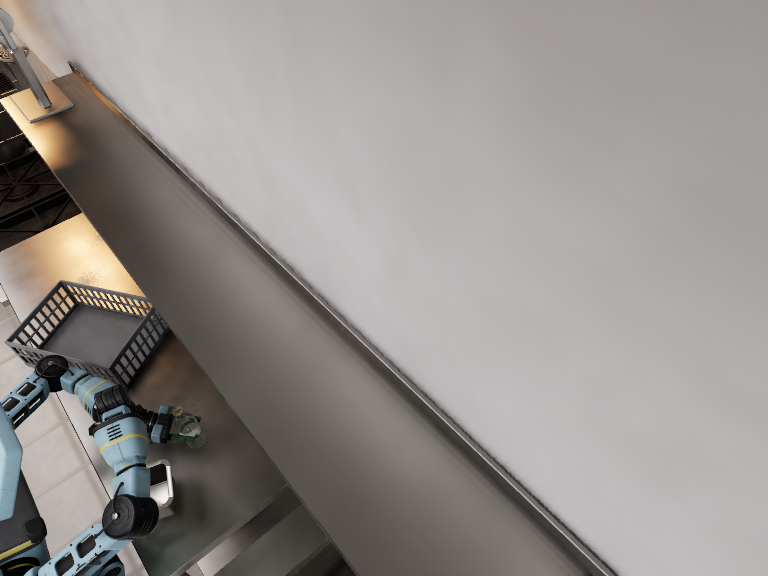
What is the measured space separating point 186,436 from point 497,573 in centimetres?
116.5

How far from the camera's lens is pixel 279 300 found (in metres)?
1.473

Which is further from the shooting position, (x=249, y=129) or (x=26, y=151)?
(x=26, y=151)

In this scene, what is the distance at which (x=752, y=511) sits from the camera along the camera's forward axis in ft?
2.014

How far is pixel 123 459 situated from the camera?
4.470 feet

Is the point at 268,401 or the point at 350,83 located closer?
the point at 350,83

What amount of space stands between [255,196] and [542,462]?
35.95 inches

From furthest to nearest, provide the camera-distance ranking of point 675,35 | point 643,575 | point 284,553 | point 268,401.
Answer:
1. point 284,553
2. point 268,401
3. point 643,575
4. point 675,35

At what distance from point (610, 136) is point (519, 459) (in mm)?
677

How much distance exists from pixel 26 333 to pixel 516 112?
2182mm

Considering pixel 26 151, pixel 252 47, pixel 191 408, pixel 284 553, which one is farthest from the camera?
pixel 26 151

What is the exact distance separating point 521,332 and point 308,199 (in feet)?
1.813

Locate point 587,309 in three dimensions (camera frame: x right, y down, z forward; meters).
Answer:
(0.237, 0.025, 0.650)

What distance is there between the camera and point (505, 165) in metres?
0.630

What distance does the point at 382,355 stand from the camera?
4.188 feet

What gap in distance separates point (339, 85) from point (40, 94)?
1.902m

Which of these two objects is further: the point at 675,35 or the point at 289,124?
the point at 289,124

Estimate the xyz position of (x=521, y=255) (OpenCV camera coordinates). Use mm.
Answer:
(171, -40, 693)

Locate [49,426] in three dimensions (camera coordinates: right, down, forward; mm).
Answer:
(-1805, 747, 3009)

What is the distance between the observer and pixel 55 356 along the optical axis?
1.849m

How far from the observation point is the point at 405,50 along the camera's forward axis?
0.659 m

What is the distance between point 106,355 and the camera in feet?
7.095

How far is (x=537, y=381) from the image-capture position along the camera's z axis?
0.820m
